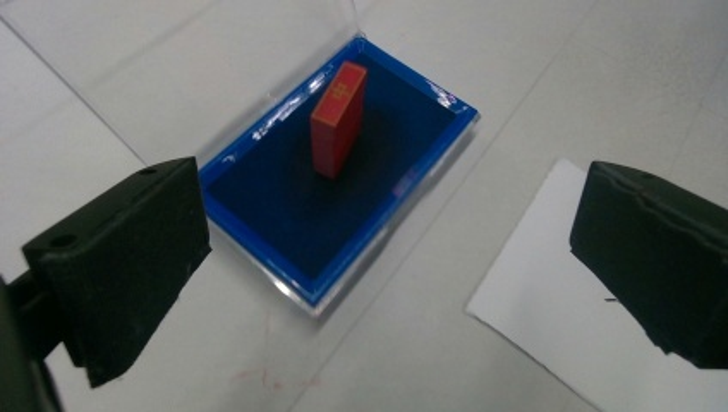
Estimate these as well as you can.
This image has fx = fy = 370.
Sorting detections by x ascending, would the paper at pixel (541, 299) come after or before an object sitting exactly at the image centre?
after
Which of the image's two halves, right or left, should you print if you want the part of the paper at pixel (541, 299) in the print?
right
